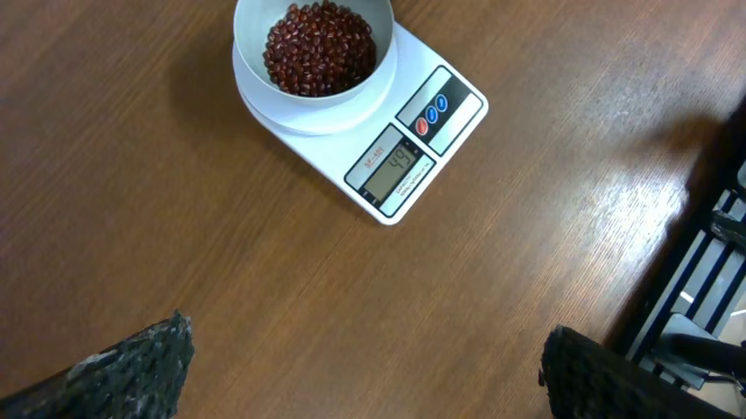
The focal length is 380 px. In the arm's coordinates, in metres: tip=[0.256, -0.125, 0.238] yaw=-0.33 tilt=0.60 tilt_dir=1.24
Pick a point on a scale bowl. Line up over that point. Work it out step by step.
Scale bowl: at (250, 18)
Where the gripper would land: (370, 287)
Offset right in the picture ≈ -0.097 m
Offset up in the picture ≈ 0.209 m
Picture right, in the arm's axes = (cos(yaw), sin(yaw)) = (cos(-0.33), sin(-0.33)) = (0.946, -0.324)
Picture up, in the arm's axes = (-sin(yaw), cos(yaw)) = (0.324, 0.946)
Move = offset right × picture right + offset up × picture up = -0.097 × (0.946, -0.324) + 0.209 × (0.324, 0.946) = (-0.024, 0.229) m
New position = tip + move = (0.256, -0.125) + (-0.024, 0.229) = (0.232, 0.104) m
Length of the move = √((-0.024)² + 0.229²) = 0.230 m
Lined up to begin with (within 0.02 m)? 0.230 ≥ 0.02, so no
